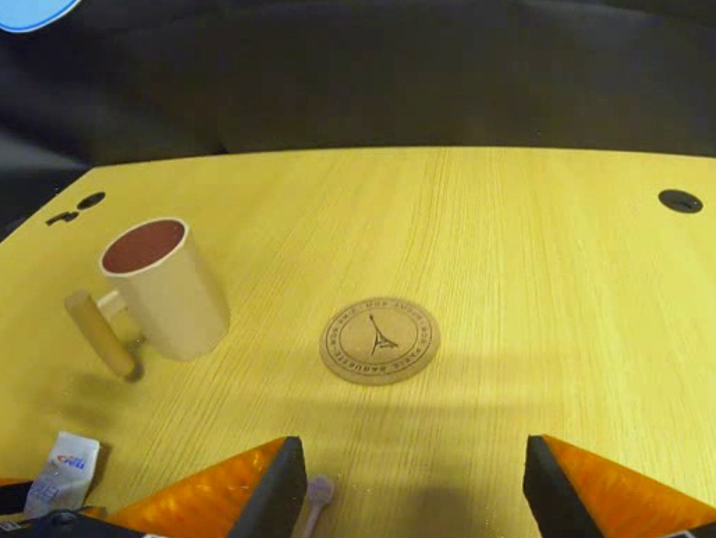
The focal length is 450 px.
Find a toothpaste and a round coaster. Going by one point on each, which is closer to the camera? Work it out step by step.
Toothpaste: pixel (64, 481), depth ≈ 20.7 cm
Round coaster: pixel (379, 339), depth ≈ 32.0 cm
Comparison: 20.7 < 32.0
Answer: toothpaste
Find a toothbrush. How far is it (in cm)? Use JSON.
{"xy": [318, 495], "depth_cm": 21.8}
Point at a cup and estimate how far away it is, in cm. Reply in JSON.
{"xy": [163, 283], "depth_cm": 28.0}
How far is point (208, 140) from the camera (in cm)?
60.7
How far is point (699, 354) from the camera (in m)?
0.272
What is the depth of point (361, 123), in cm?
56.6
